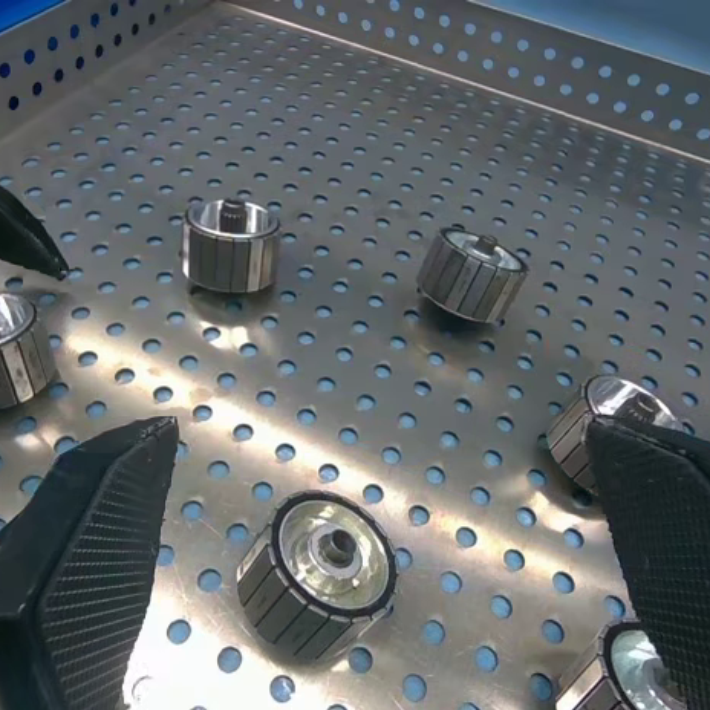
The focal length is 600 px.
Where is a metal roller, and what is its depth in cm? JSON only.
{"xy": [317, 573], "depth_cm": 15.8}
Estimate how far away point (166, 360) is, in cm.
23.4
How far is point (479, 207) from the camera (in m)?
0.330
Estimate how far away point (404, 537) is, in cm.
20.0
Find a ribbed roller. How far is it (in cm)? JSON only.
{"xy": [470, 276], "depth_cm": 24.0}
